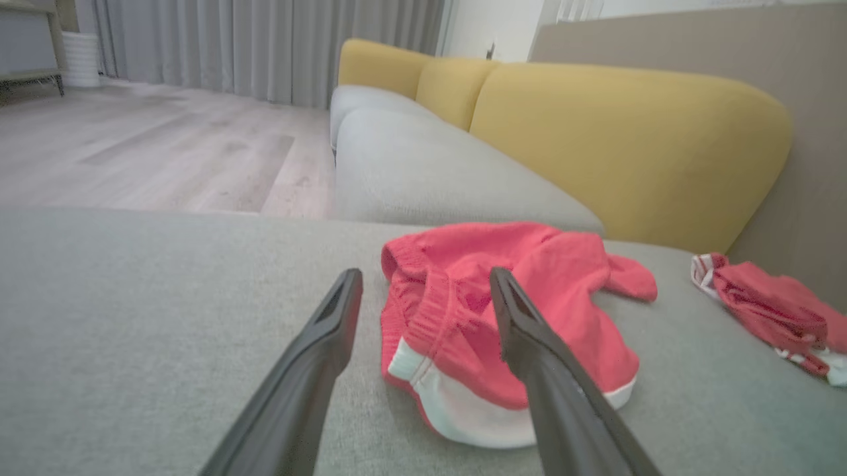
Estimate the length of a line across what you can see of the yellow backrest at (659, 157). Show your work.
True size ≈ 109.3 cm
Edges: (471, 127), (777, 176)
Size in pixels = √((777 − 471)² + (176 − 127)²) = 310 px
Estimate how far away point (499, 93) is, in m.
1.337
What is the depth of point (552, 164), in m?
0.979
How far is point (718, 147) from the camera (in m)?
0.602
